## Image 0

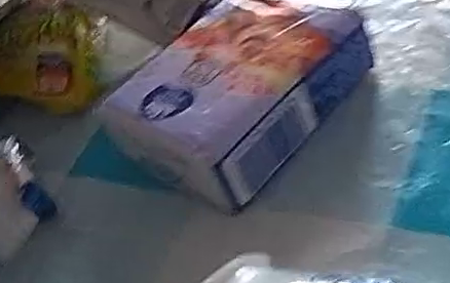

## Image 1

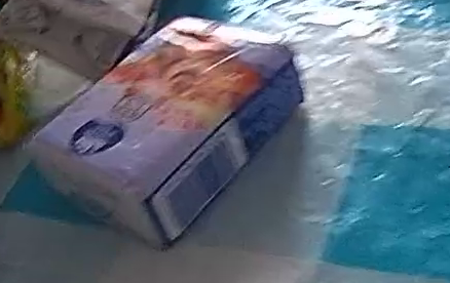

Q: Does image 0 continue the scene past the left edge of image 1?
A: Yes.
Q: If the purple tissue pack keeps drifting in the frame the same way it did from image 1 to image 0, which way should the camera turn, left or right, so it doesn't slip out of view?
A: Right.
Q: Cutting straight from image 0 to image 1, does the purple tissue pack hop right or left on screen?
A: Left.
